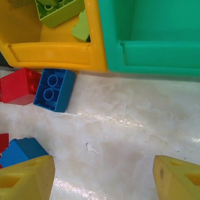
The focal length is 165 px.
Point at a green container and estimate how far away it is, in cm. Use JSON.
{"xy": [169, 58], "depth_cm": 12.6}
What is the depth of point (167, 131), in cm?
15.6
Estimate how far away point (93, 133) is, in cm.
18.1
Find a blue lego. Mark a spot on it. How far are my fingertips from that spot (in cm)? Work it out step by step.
Where the fingertips would meet: at (104, 163), depth ~ 9.3 cm
Blue lego: at (54, 89), depth ~ 18.5 cm
Ahead = object depth - fingertip depth = 18.5 - 9.3 = 9.2 cm
Right of the fingertips ~ -5.5 cm
Down from the fingertips ~ -4.9 cm
Distance = sqrt(ahead**2 + right**2 + down**2) = sqrt(9.2**2 + (-5.5)**2 + (-4.9)**2) = 11.8 cm
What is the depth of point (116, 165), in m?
0.168
